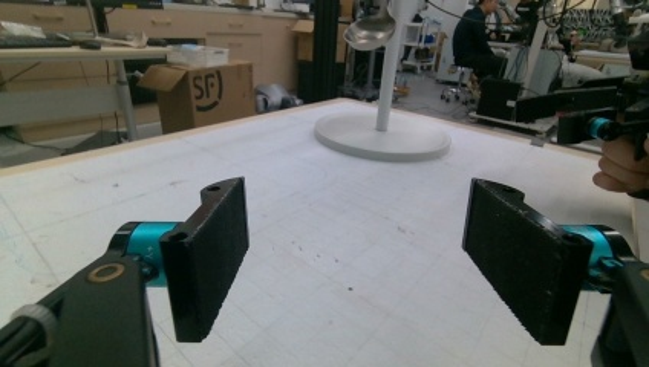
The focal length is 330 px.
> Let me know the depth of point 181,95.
Looks like 1680 millimeters.
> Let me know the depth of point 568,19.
Looks like 3003 millimeters.
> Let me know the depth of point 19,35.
Looks like 1216 millimeters.
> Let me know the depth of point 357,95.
Looks like 3502 millimeters.
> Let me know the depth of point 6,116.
Looks like 1479 millimeters.
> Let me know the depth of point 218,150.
Looks like 434 millimeters.
